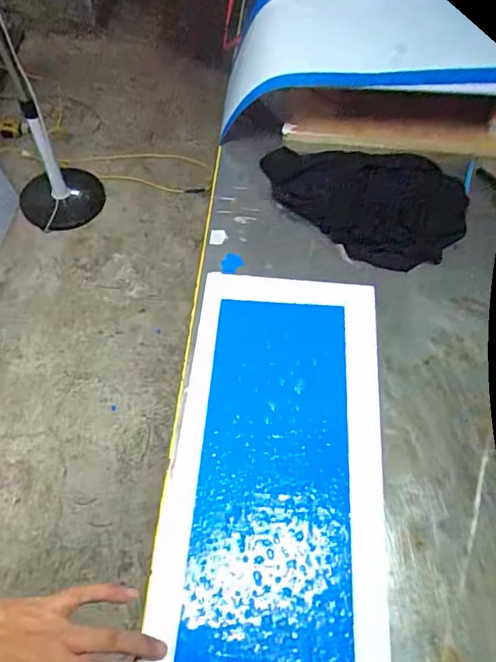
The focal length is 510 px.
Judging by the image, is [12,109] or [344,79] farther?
[12,109]

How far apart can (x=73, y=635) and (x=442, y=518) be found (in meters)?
0.332

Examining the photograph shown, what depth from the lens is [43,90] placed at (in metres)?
2.059

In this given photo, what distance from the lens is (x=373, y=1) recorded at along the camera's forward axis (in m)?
0.714

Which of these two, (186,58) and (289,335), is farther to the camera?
(186,58)

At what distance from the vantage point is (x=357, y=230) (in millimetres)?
657

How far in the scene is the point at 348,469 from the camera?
1.633 feet

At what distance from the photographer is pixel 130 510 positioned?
47.32 inches

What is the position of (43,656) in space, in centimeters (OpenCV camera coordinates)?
(-14.6, 23.2, 36.5)

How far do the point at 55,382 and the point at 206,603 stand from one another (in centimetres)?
106.5

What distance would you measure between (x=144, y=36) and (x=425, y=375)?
1612 millimetres

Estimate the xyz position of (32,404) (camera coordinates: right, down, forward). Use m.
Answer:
(-0.566, 0.192, 1.346)

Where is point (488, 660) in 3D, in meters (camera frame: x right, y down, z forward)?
(0.199, 0.272, 0.423)

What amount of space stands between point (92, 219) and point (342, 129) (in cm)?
113.7

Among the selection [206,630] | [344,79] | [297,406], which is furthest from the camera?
[344,79]

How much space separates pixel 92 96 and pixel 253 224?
154.8cm

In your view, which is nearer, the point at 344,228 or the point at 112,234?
the point at 344,228

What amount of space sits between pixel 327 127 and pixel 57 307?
1022 mm

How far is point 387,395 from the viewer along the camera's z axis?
54.9cm

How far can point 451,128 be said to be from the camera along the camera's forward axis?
72.7 centimetres

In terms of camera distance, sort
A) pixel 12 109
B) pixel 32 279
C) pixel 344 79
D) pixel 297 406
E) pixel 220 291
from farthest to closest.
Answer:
pixel 12 109 → pixel 32 279 → pixel 344 79 → pixel 220 291 → pixel 297 406

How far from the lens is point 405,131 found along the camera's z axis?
738 millimetres

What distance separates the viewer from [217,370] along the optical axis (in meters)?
0.563
